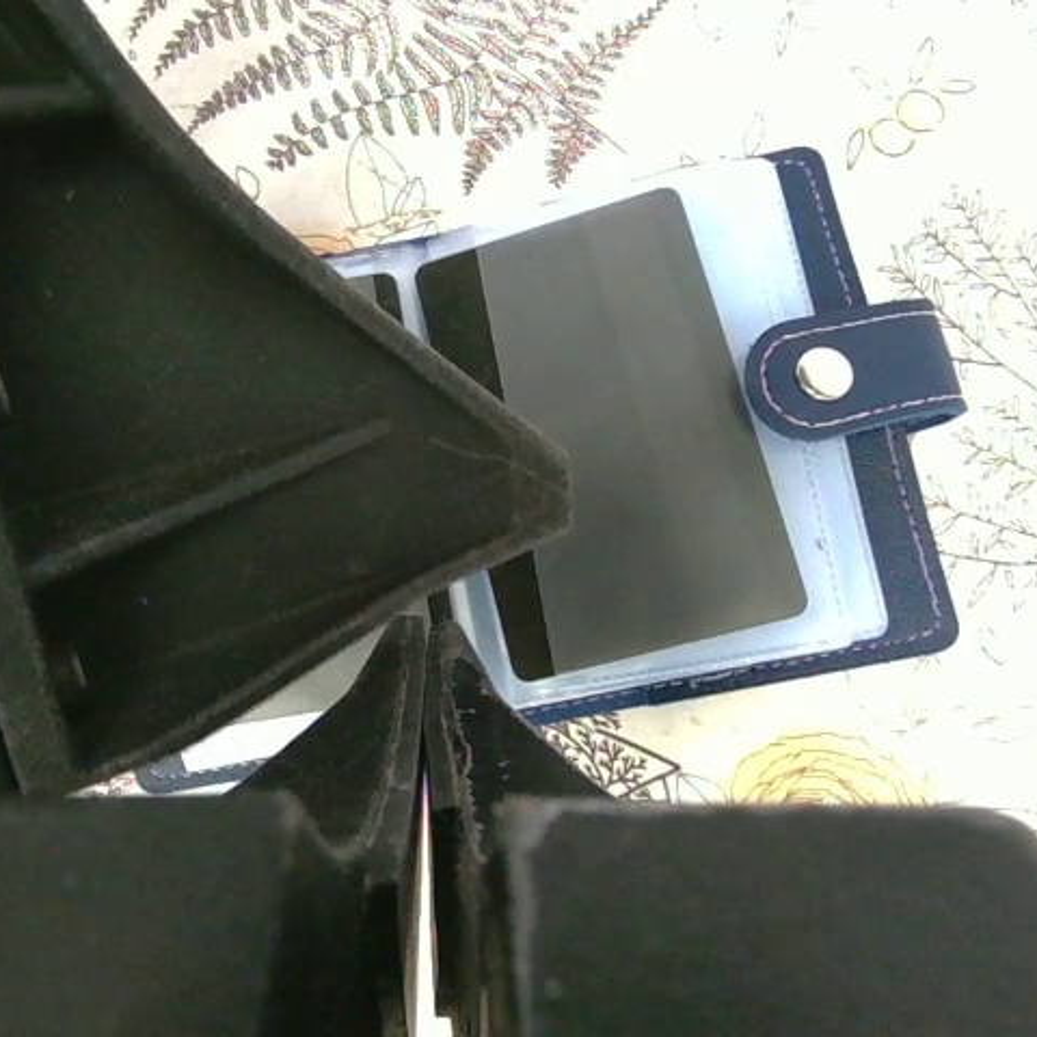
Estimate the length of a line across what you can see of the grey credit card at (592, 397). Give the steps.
True size ~ 8.5 cm
Edge pixels: (544, 227), (664, 647)
Size in the image = sqrt((664 - 544)**2 + (647 - 227)**2) = 437 px
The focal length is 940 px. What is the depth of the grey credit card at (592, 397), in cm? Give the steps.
Distance from the camera = focal length * true size / size in the image = 940 * 8.5 / 437 = 18.3 cm
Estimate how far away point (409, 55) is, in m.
0.21
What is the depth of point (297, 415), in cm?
10.6
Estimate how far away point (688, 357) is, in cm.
17.6
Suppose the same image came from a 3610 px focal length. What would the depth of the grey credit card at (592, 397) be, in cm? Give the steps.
Distance from the camera = focal length * true size / size in the image = 3610 * 8.5 / 437 = 70.2 cm
